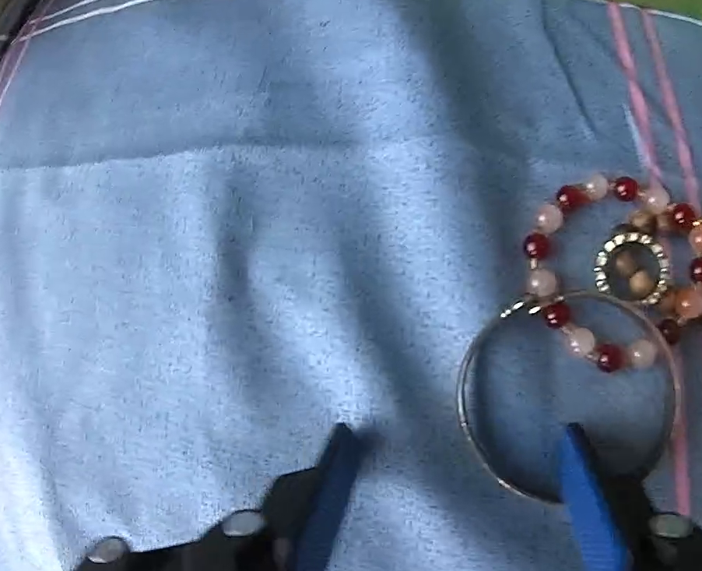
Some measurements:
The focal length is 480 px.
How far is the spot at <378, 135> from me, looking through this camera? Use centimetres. 14.8 centimetres
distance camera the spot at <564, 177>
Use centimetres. 13.4 centimetres
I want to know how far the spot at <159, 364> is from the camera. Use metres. 0.146 metres
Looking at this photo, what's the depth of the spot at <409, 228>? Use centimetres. 13.8 centimetres
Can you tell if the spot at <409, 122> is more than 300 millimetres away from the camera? No
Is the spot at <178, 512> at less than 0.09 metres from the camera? No
